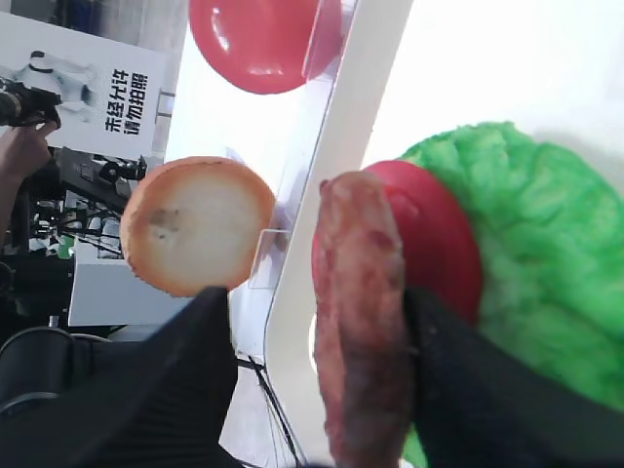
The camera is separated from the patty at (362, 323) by 10.6 cm.
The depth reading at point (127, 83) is 276.6 cm.
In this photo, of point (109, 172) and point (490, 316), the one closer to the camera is point (490, 316).
